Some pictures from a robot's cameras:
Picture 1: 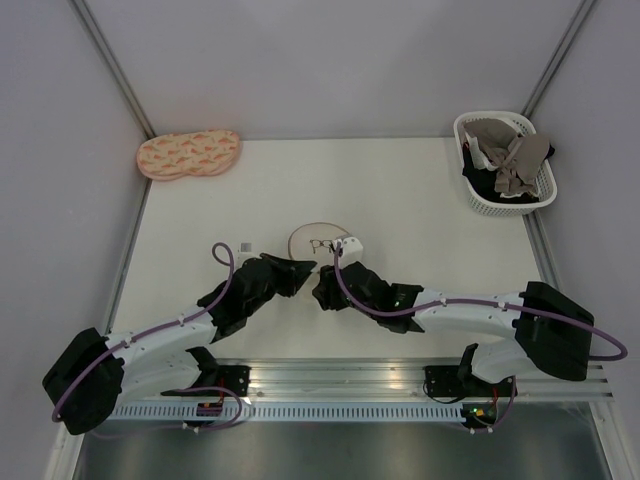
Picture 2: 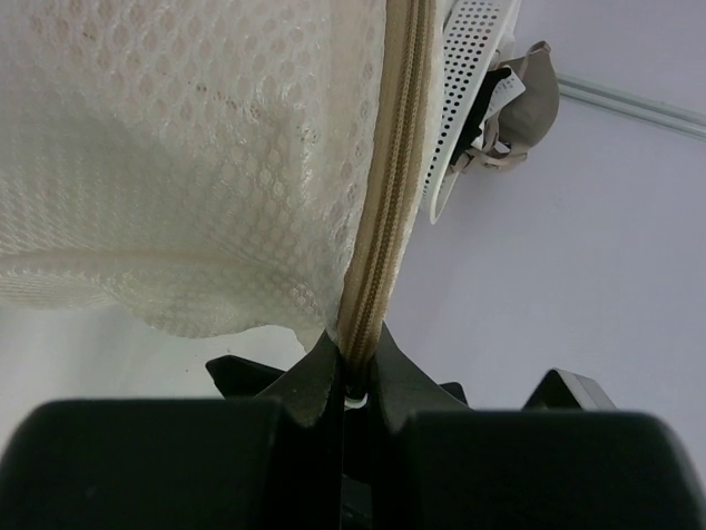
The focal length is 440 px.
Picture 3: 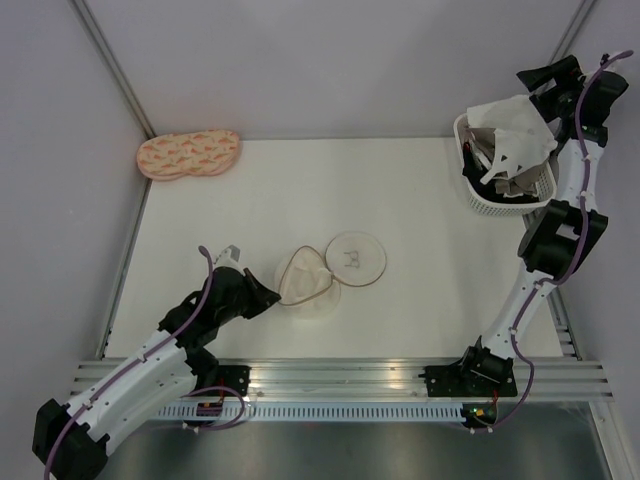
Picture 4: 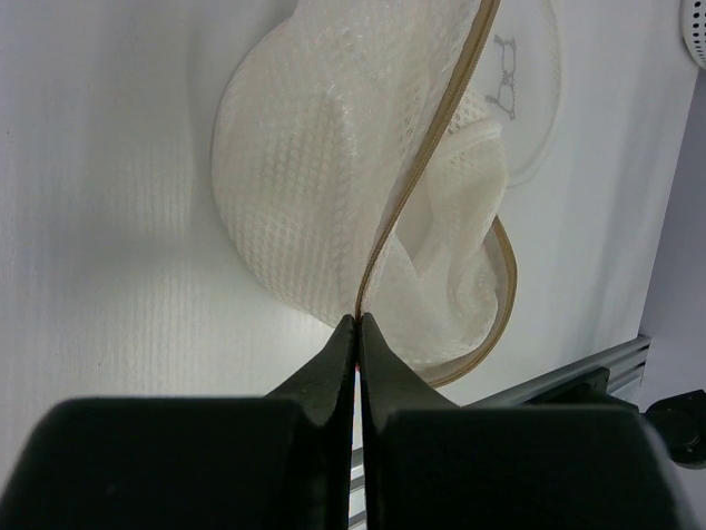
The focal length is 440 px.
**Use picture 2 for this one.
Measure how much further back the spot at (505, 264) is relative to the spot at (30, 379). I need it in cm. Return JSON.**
{"result_cm": 58.0}

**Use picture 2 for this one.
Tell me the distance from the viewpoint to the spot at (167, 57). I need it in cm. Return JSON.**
{"result_cm": 11.5}

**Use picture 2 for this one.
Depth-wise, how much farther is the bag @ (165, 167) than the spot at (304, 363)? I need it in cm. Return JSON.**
{"result_cm": 2.8}

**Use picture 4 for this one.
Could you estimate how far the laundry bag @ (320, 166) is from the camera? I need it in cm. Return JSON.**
{"result_cm": 17.0}

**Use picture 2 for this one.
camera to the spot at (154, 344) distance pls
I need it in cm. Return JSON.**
{"result_cm": 27.6}

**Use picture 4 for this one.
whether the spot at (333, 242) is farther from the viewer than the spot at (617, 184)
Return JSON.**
{"result": false}

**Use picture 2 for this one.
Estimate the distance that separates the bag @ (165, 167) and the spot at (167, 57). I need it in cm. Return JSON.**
{"result_cm": 3.0}

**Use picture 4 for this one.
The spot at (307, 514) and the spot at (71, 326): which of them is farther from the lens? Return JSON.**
{"result": "spot at (71, 326)"}

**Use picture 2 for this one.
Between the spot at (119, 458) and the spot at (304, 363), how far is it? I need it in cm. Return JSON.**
{"result_cm": 6.9}

